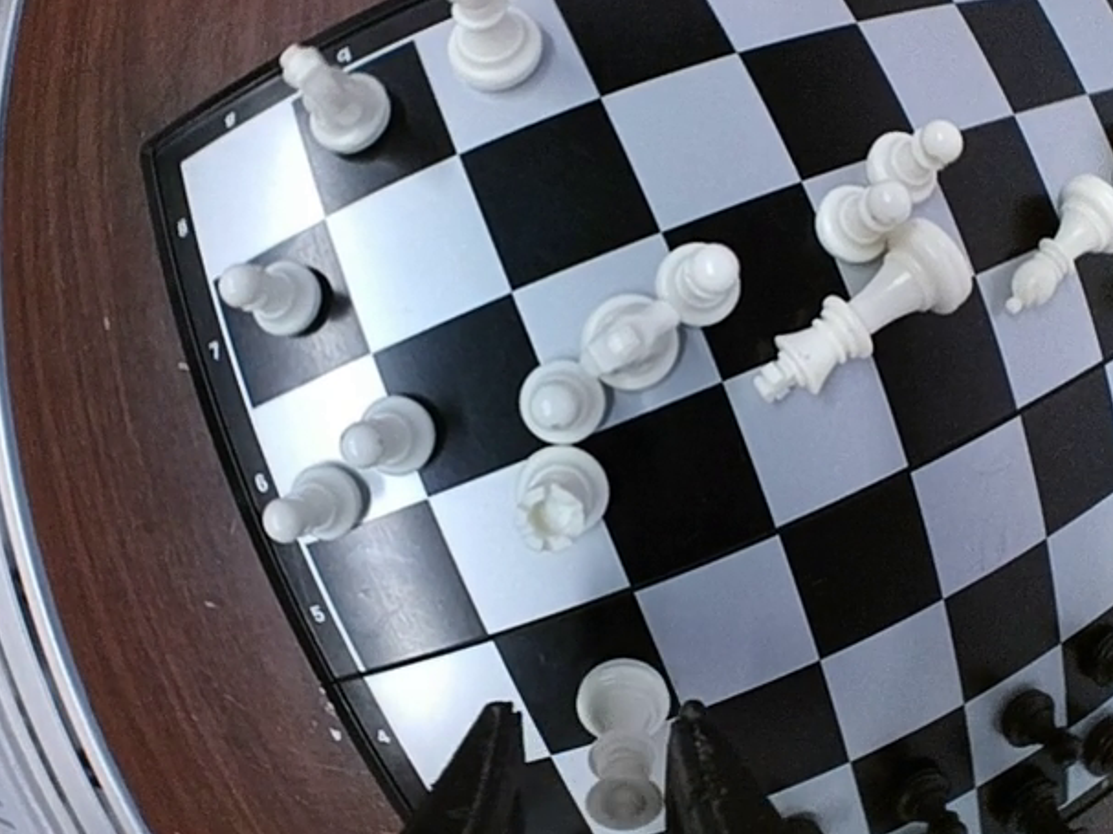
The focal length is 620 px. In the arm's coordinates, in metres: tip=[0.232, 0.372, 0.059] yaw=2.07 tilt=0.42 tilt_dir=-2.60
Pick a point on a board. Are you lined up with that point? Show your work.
Board: at (846, 565)
Spot straight below the gripper: (597, 658)
Gap right in the image ≈ 0.052 m
Gap up in the image ≈ 0.018 m
Image right, in the arm's axes = (cos(yaw), sin(yaw)) = (cos(2.07), sin(2.07)) = (-0.479, 0.878)
Image up, in the arm's axes = (-sin(yaw), cos(yaw)) = (-0.878, -0.479)
Move = gap right × image right + gap up × image up = 0.052 × (-0.479, 0.878) + 0.018 × (-0.878, -0.479) = (-0.041, 0.037) m
Goal = tip + move = (0.232, 0.372) + (-0.041, 0.037) = (0.191, 0.409) m
Distance to move = √((-0.041)² + 0.037²) = 0.055 m
Lined up (within 0.02 m)? 0.055 ≥ 0.02, so no
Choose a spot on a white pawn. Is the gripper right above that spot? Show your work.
White pawn: at (349, 105)
Spot straight below the gripper: (597, 658)
Gap right in the image ≈ -0.046 m
Gap up in the image ≈ 0.113 m
Image right, in the arm's axes = (cos(yaw), sin(yaw)) = (cos(2.07), sin(2.07)) = (-0.479, 0.878)
Image up, in the arm's axes = (-sin(yaw), cos(yaw)) = (-0.878, -0.479)
Move = gap right × image right + gap up × image up = -0.046 × (-0.479, 0.878) + 0.113 × (-0.878, -0.479) = (-0.077, -0.095) m
Goal = tip + move = (0.232, 0.372) + (-0.077, -0.095) = (0.155, 0.277) m
Distance to move = √((-0.077)² + (-0.095)²) = 0.122 m
Lined up (within 0.02 m)? 0.122 ≥ 0.02, so no
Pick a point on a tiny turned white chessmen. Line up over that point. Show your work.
Tiny turned white chessmen: at (279, 294)
Spot straight below the gripper: (597, 658)
Gap right in the image ≈ -0.061 m
Gap up in the image ≈ 0.076 m
Image right, in the arm's axes = (cos(yaw), sin(yaw)) = (cos(2.07), sin(2.07)) = (-0.479, 0.878)
Image up, in the arm's axes = (-sin(yaw), cos(yaw)) = (-0.878, -0.479)
Move = gap right × image right + gap up × image up = -0.061 × (-0.479, 0.878) + 0.076 × (-0.878, -0.479) = (-0.038, -0.090) m
Goal = tip + move = (0.232, 0.372) + (-0.038, -0.090) = (0.194, 0.282) m
Distance to move = √((-0.038)² + (-0.090)²) = 0.098 m
Lined up before moving (within 0.02 m)? 0.098 ≥ 0.02, so no
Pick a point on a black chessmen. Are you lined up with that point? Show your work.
Black chessmen: at (1029, 715)
Spot straight below the gripper: (597, 658)
Gap right in the image ≈ 0.106 m
Gap up in the image ≈ -0.026 m
Image right, in the arm's axes = (cos(yaw), sin(yaw)) = (cos(2.07), sin(2.07)) = (-0.479, 0.878)
Image up, in the arm's axes = (-sin(yaw), cos(yaw)) = (-0.878, -0.479)
Move = gap right × image right + gap up × image up = 0.106 × (-0.479, 0.878) + (-0.026) × (-0.878, -0.479) = (-0.028, 0.106) m
Goal = tip + move = (0.232, 0.372) + (-0.028, 0.106) = (0.204, 0.478) m
Distance to move = √((-0.028)² + 0.106²) = 0.110 m
Lined up (within 0.02 m)? 0.110 ≥ 0.02, so no
